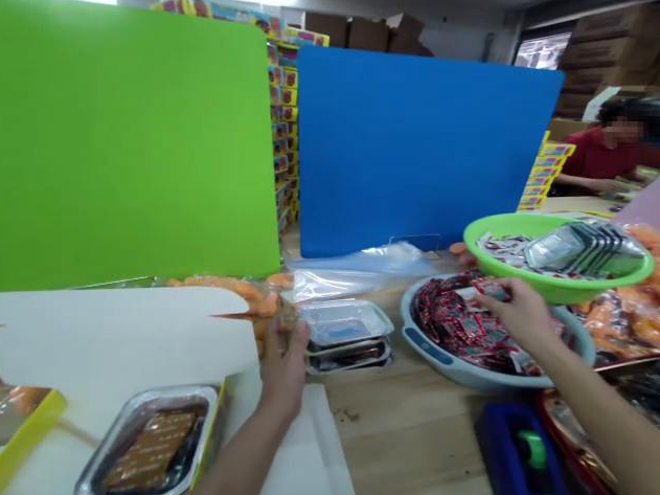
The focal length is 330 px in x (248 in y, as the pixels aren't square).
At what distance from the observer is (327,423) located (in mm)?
449

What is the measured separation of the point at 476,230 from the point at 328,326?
0.412 meters

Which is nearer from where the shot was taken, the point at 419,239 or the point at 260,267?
the point at 260,267

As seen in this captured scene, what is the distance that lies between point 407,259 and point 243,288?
0.416 meters

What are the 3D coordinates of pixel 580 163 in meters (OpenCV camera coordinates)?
(1.420, -0.623, 1.699)

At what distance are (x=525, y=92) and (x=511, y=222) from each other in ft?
1.248

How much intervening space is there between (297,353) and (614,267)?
0.545 m

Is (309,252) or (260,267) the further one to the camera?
(309,252)

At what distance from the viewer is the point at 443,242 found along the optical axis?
3.014 feet

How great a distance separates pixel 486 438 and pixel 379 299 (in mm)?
363

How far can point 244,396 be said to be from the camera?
0.451 m

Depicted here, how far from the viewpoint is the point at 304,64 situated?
0.564 metres

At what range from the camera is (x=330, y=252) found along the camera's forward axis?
85.1 cm

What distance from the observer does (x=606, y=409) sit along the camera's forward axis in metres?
0.284

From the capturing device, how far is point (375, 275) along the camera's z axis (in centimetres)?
78.3

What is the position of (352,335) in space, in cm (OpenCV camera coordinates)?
(3.5, 17.2, 50.8)

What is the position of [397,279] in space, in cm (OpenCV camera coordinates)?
(16.5, 10.0, 79.2)

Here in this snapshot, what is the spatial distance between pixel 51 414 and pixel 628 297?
3.129 feet

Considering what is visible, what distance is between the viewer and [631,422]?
0.271 metres

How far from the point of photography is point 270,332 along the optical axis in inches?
18.32
